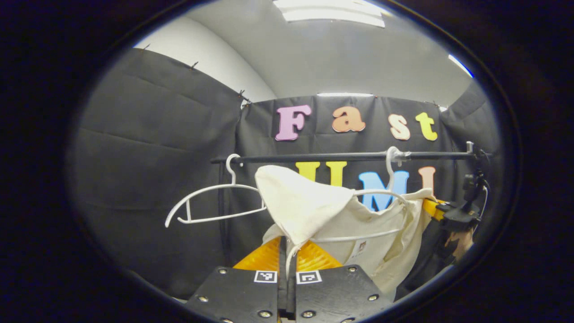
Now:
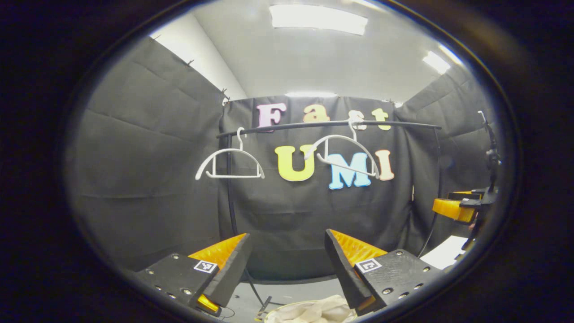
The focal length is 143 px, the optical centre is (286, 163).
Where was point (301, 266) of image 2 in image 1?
hidden
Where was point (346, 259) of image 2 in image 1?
on the gripper
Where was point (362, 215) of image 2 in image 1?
hidden
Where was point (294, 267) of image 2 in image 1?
hidden
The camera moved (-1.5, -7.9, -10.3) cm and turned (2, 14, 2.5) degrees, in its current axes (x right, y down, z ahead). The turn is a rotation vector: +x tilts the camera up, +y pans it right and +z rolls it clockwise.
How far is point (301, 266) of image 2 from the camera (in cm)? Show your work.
Match in image 1: hidden, so can't triangulate
Depth ≈ 61.3 cm
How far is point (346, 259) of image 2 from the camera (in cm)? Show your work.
Match in image 1: it moves with the camera, so can't triangulate
Depth ≈ 7.2 cm
